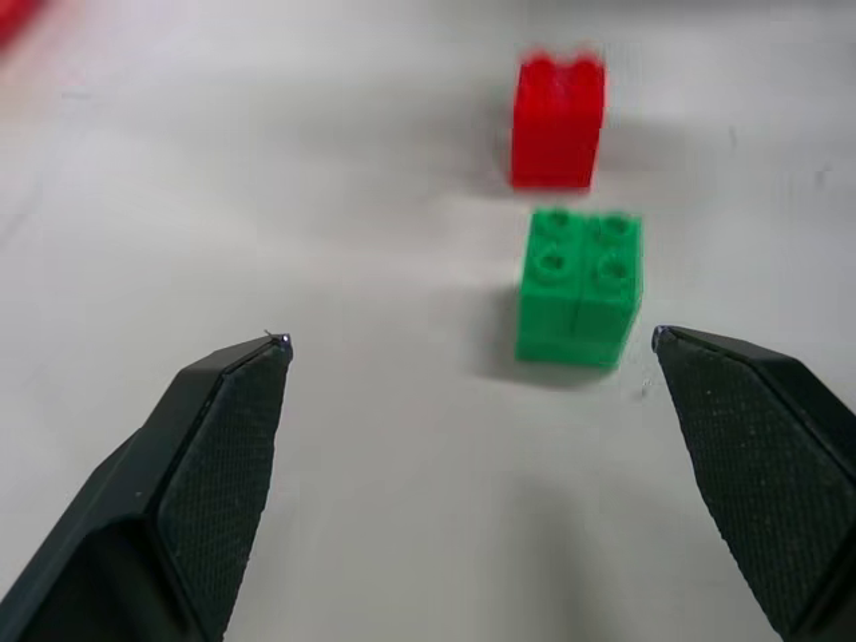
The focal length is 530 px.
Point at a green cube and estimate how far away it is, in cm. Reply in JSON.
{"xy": [581, 288], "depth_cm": 13.7}
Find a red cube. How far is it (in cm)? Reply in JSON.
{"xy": [559, 99], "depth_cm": 17.5}
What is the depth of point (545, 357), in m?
0.159
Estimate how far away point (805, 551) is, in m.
0.062
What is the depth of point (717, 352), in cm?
8.3
